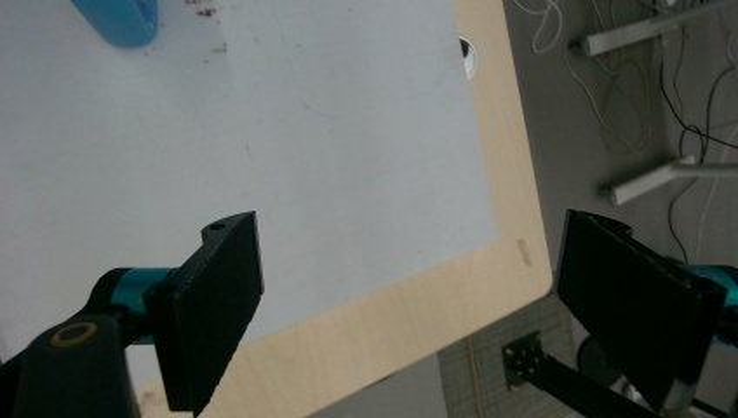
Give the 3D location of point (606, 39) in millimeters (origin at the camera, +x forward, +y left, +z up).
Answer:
(1318, -836, 594)

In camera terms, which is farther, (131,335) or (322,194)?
(322,194)

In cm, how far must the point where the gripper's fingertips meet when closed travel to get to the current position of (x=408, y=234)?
32.5

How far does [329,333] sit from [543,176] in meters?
1.213

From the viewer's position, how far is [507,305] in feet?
1.717

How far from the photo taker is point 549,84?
137.2cm

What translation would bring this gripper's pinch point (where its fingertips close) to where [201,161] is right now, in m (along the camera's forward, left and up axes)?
(0.238, 0.164, 0.051)

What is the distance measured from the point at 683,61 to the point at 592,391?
1.499 meters

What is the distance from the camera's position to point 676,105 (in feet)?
5.445

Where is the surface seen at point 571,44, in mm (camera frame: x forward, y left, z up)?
(1395, -755, 609)

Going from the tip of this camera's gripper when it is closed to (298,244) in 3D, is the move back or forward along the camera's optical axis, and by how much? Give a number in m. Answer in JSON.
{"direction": "forward", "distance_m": 0.277}

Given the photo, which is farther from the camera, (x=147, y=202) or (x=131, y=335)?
(x=147, y=202)

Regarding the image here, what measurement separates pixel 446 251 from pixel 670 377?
388mm

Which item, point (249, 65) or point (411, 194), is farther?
point (411, 194)

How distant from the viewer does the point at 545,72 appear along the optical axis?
4.463 ft

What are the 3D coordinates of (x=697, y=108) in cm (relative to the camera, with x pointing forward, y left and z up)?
(172.0, -150.5, 45.6)

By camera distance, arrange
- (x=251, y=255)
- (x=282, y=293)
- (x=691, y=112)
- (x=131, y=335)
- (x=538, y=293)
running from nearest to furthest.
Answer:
1. (x=131, y=335)
2. (x=251, y=255)
3. (x=282, y=293)
4. (x=538, y=293)
5. (x=691, y=112)

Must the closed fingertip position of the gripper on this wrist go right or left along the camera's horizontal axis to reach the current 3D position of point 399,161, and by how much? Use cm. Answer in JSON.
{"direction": "right", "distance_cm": 2.6}

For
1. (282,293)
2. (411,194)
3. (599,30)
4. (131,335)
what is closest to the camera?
(131,335)

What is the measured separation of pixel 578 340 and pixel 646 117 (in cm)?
97.6

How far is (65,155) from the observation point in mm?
313

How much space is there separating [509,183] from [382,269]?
21.7 cm

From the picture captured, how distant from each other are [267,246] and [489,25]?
0.387m

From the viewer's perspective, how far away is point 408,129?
0.426 m

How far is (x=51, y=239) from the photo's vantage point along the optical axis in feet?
1.026

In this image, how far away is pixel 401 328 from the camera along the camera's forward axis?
46.2cm

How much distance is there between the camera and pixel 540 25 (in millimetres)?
1331
